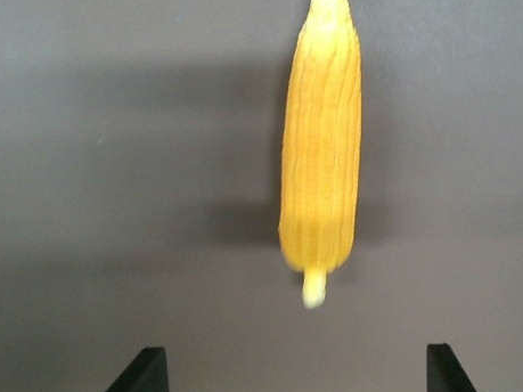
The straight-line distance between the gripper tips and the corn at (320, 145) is 13 centimeters.
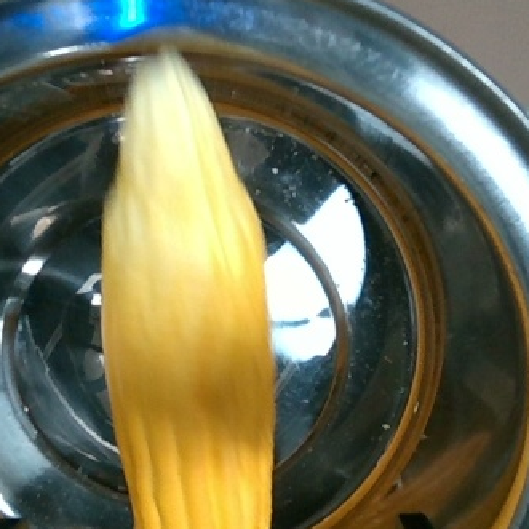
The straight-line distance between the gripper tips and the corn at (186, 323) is 5 centimeters.
